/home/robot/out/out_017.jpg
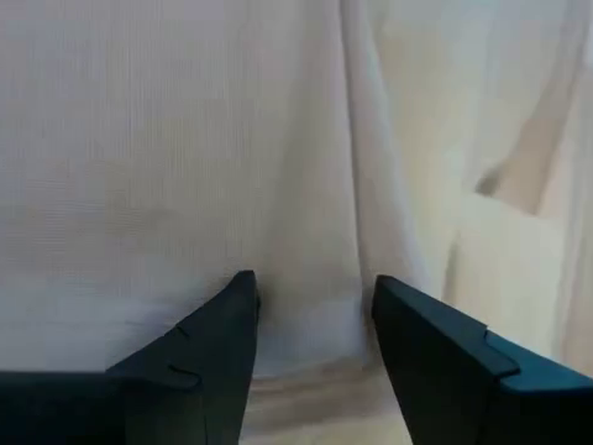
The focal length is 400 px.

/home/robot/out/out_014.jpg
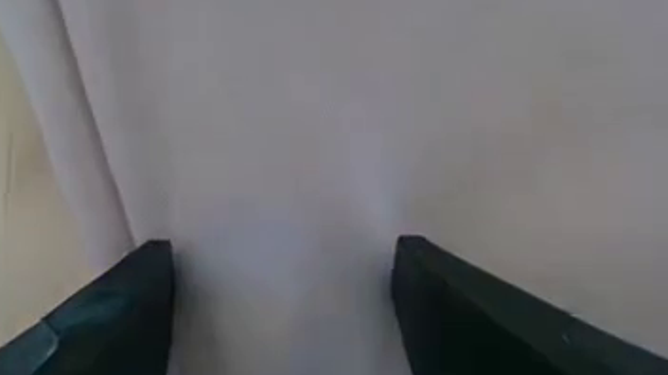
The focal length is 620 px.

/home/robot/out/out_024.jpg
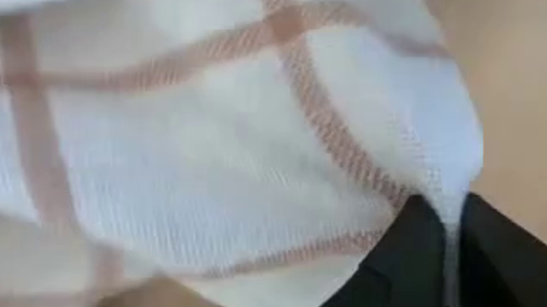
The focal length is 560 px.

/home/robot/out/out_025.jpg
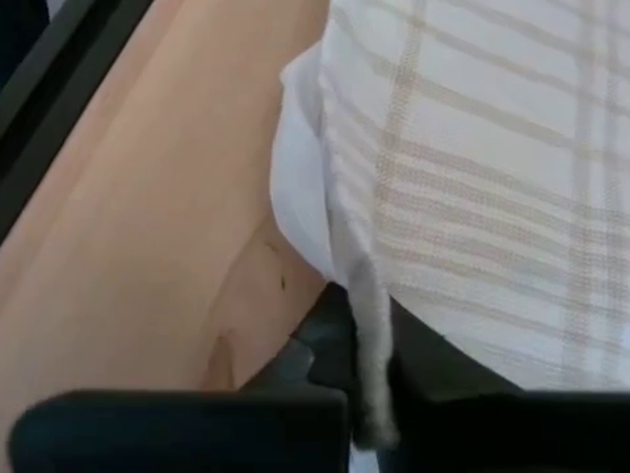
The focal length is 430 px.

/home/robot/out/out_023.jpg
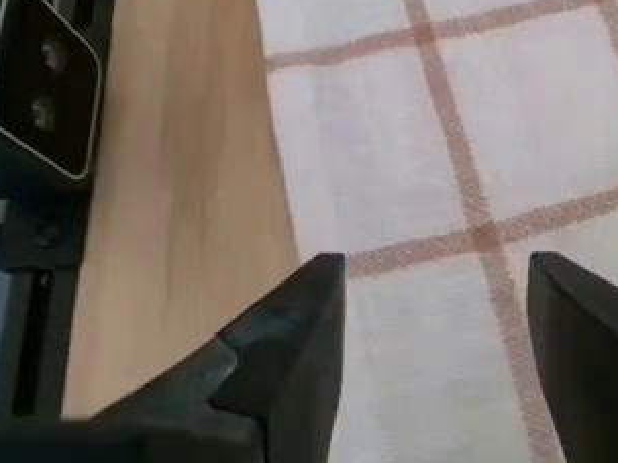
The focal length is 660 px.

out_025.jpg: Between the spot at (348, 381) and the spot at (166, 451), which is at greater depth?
spot at (348, 381)
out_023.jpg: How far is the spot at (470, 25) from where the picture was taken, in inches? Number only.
7.6
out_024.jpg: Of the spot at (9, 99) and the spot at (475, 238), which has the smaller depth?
spot at (475, 238)
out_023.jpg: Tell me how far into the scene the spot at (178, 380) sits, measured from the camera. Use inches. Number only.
2.7
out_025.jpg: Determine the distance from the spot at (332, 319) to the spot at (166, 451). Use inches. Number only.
2.0
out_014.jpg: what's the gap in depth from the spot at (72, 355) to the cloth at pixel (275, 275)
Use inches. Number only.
2.0
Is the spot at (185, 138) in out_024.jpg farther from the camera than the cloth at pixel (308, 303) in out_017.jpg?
Yes.
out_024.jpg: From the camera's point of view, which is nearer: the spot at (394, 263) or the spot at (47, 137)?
spot at (394, 263)
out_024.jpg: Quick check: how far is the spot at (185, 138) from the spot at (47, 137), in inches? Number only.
1.6
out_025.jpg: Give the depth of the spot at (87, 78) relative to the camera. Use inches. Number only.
3.9
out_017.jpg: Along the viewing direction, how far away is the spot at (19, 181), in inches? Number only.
3.7
